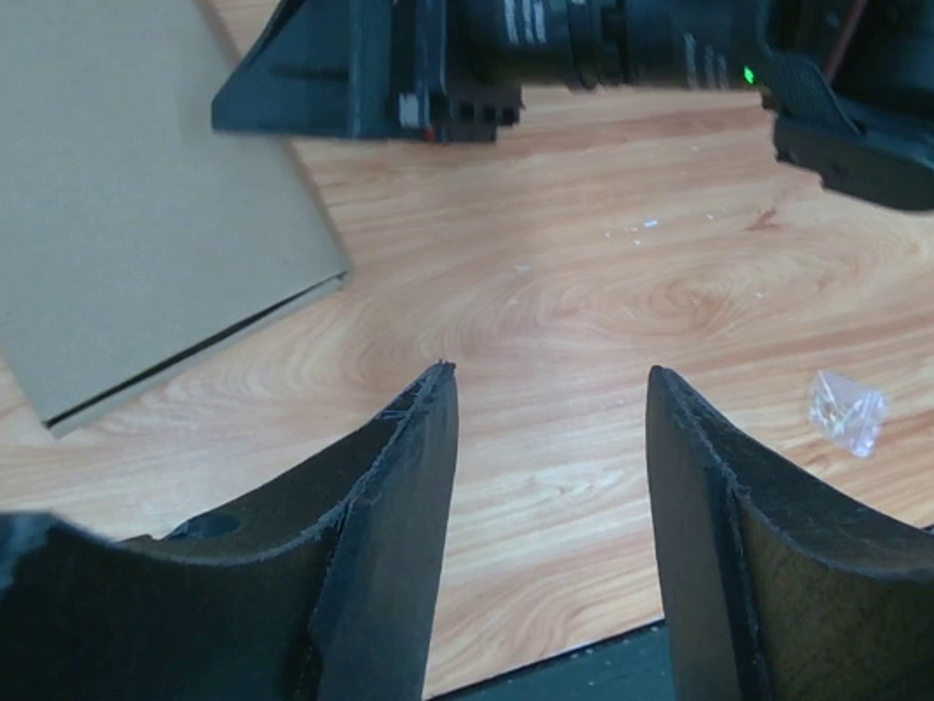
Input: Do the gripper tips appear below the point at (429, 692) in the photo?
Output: No.
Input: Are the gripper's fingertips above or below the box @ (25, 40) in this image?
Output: Below.
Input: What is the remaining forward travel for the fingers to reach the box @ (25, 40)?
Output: About 192mm.
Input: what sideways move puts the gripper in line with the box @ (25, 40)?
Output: Left by 219mm.
